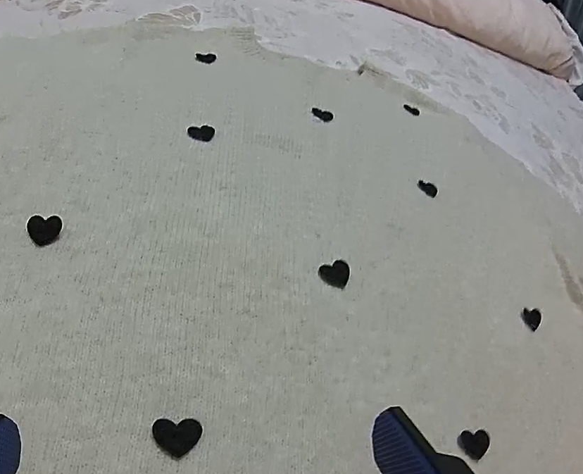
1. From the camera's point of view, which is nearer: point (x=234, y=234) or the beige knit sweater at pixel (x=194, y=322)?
the beige knit sweater at pixel (x=194, y=322)
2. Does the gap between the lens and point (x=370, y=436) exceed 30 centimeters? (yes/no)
no
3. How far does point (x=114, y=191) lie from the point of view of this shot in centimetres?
roughly 23.4 centimeters
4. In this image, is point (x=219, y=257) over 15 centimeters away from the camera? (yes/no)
yes
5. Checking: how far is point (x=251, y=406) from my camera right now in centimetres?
roughly 17.6 centimeters
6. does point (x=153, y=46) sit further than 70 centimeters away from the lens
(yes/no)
no
